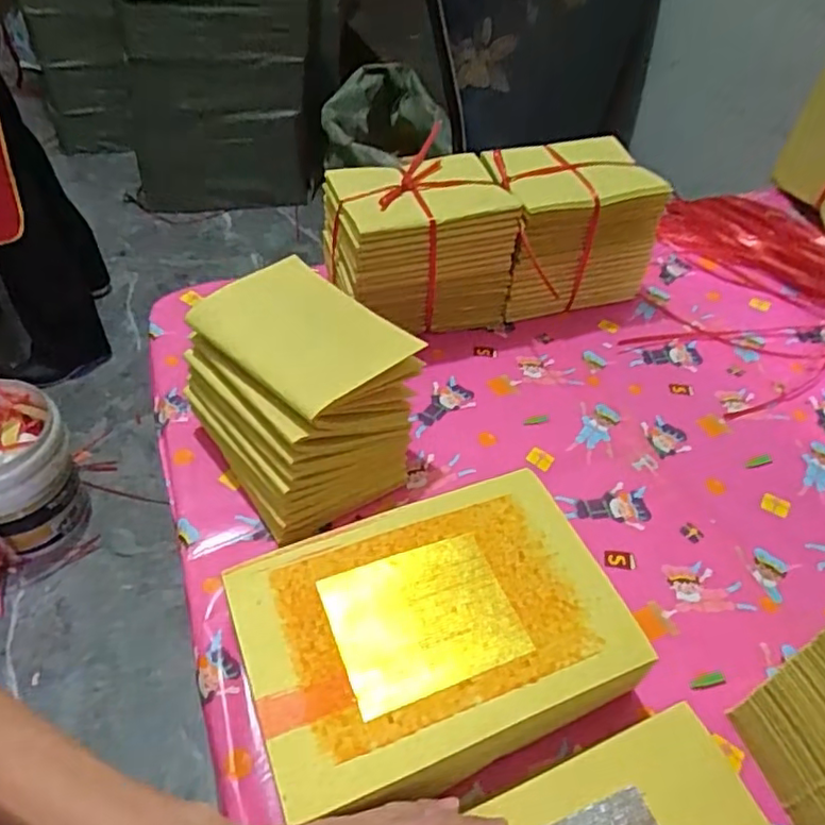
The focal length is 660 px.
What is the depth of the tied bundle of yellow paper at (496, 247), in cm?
67.3
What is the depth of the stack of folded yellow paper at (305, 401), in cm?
52.4
